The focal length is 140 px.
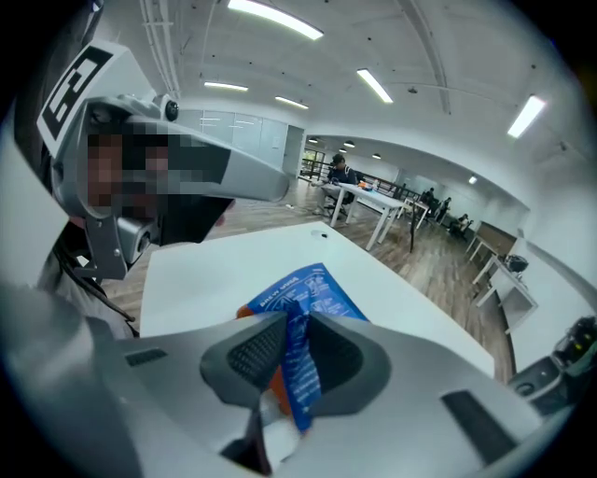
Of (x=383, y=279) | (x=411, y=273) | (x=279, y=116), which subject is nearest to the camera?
(x=383, y=279)

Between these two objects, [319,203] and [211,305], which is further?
[319,203]

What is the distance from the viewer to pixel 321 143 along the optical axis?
525.3 centimetres

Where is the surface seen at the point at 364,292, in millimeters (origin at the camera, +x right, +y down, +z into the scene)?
(152, 119, 307)

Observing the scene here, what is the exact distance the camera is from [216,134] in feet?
11.81

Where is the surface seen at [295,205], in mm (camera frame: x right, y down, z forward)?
(-109, -801, 3015)

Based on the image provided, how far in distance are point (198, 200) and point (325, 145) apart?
21.861 ft

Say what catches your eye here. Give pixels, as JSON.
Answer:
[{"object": "flat blue packet", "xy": [302, 287]}, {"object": "thin blue packet", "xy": [298, 372]}]

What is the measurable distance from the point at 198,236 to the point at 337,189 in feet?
7.82

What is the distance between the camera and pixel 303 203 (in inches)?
129.13

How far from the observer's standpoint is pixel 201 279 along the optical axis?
0.25 m

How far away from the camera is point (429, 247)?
8.304ft

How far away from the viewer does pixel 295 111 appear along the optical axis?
438.0 centimetres

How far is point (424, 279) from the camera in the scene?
1.58 meters

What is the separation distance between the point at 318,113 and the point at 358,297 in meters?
6.71

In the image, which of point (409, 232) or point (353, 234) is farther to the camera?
point (409, 232)

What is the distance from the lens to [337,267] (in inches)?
14.50

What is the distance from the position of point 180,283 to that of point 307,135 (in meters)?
6.82
